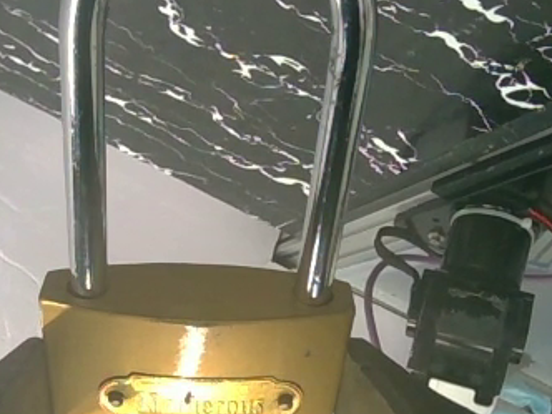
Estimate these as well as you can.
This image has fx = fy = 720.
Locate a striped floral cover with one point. no striped floral cover in view
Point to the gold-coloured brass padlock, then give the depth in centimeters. x=197, y=368, 12.9 cm
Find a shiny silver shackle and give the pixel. x=85, y=103
